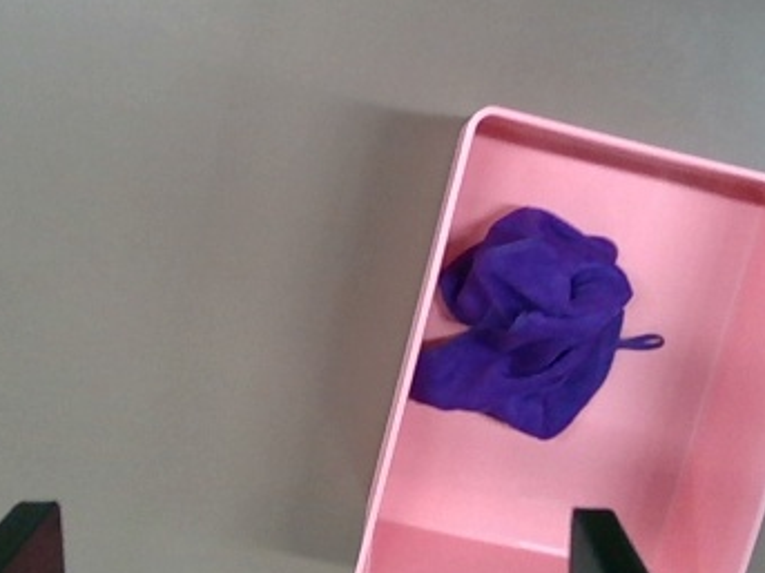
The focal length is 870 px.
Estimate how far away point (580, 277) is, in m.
0.57
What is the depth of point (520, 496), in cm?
63.8
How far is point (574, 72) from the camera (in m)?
0.59
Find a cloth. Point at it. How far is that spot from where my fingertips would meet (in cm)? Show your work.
Where the fingertips would meet: at (325, 527), depth ≈ 16.4 cm
Cloth: at (543, 293), depth ≈ 55.2 cm
Ahead = object depth − fingertip depth = 55.2 − 16.4 = 38.8 cm
Right of the fingertips ≈ 11.3 cm
Down from the fingertips ≈ -0.9 cm
Total distance = √(ahead² + right² + down²) = √(38.8² + 11.3² + (-0.9)²) = 40.4 cm
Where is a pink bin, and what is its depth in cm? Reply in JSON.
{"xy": [730, 253], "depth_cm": 61.2}
